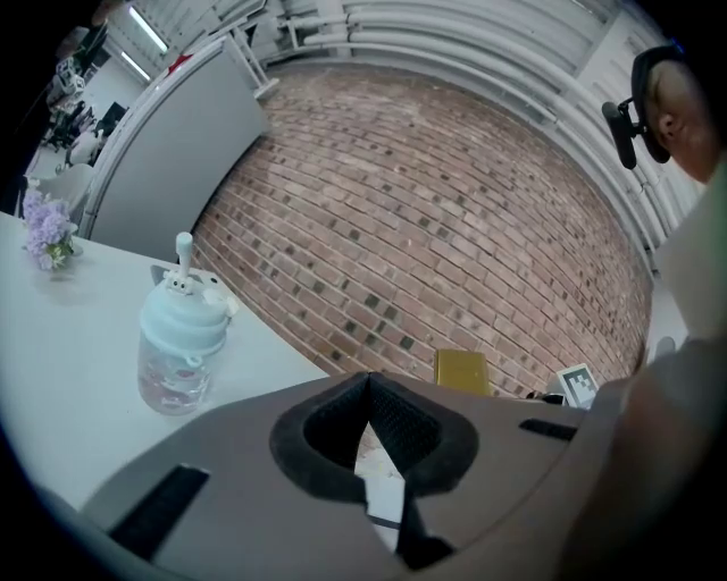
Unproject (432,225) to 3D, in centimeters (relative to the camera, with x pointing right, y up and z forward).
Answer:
(25.5, 24.1, 61.3)

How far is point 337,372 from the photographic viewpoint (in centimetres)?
59.3

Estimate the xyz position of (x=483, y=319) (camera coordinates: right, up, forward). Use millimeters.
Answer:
(440, -118, 566)

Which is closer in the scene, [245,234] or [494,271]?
[494,271]

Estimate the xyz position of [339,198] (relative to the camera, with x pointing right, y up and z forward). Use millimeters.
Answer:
(-108, 371, 656)

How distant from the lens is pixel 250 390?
0.237 m

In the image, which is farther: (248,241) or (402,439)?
(248,241)

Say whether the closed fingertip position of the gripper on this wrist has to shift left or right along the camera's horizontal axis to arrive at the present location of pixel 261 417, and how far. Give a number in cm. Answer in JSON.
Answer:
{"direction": "left", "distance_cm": 5.0}

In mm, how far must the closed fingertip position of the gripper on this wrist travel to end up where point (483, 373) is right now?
196

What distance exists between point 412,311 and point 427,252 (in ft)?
0.733

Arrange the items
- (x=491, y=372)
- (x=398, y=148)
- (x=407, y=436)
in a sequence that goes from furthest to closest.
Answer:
1. (x=398, y=148)
2. (x=491, y=372)
3. (x=407, y=436)

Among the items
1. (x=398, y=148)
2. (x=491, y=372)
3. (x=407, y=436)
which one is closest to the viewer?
(x=407, y=436)

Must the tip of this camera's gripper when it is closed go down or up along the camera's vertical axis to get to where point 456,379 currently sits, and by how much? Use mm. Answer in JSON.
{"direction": "down", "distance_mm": 71}

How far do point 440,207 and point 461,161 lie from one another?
299 mm

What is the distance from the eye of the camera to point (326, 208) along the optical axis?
2.153 feet

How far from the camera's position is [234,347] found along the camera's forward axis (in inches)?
11.82

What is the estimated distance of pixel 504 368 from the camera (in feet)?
1.762

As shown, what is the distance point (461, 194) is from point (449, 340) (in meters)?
0.594

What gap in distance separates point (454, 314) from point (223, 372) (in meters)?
0.668

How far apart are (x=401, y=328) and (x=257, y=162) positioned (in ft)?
3.612

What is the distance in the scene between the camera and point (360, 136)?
0.679 meters

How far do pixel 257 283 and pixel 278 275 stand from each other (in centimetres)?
11.1

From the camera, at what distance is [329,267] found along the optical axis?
63.2 centimetres

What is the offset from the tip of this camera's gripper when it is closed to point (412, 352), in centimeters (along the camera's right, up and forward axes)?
(16.1, -17.6, 46.9)

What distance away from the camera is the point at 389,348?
0.587 m

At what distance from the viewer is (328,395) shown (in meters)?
0.076

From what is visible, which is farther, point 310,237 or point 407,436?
point 310,237
